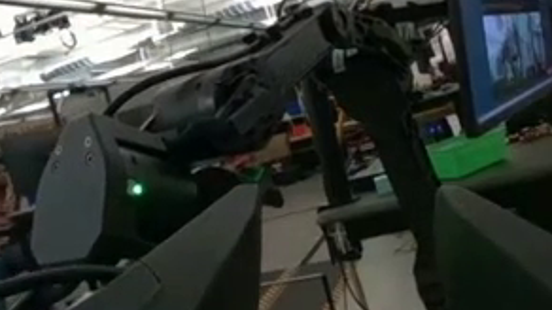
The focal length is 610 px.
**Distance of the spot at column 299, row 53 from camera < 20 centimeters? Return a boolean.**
false

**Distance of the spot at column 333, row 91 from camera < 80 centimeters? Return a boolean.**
true

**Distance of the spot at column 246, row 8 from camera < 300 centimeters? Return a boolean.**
false

